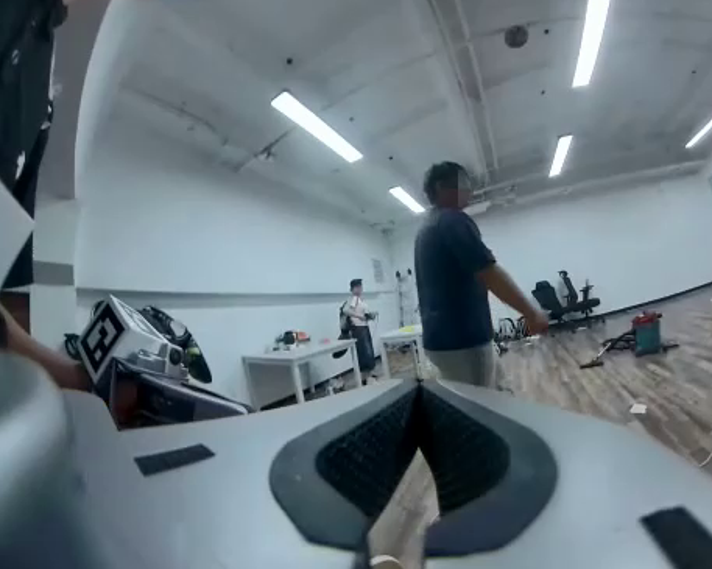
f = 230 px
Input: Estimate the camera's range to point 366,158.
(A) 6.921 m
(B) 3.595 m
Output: (B) 3.595 m
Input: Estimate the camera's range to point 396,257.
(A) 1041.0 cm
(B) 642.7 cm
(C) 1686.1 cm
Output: (B) 642.7 cm
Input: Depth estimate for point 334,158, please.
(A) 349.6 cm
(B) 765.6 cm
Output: (A) 349.6 cm
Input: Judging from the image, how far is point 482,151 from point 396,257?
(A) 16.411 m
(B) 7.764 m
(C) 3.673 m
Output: (C) 3.673 m
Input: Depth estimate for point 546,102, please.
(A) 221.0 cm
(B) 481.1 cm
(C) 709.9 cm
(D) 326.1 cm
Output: (A) 221.0 cm
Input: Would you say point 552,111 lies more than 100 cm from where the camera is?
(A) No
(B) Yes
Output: (B) Yes
